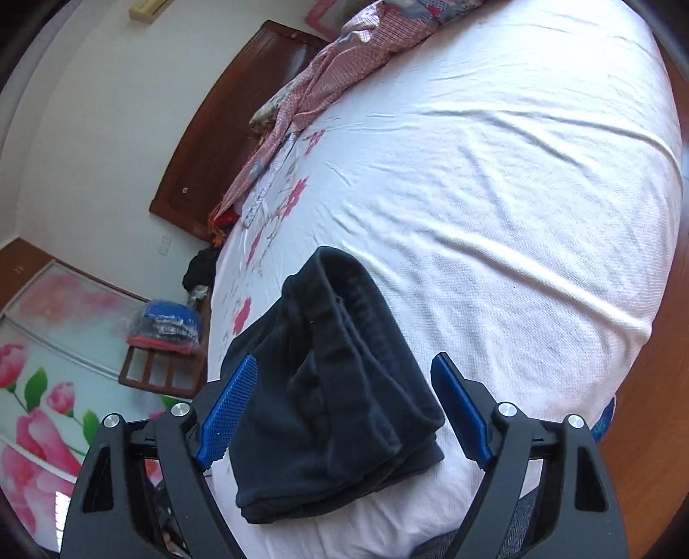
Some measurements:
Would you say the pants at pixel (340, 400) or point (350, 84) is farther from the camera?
That would be point (350, 84).
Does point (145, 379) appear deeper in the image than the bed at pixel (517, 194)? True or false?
true
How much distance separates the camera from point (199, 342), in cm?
Point (199, 342) sits about 127.5 centimetres away.
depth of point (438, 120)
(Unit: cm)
25.0 centimetres or so.
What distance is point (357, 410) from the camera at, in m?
Looks like 0.135 metres.
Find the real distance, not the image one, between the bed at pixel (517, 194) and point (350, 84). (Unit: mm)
About 672 millimetres, straight-line.
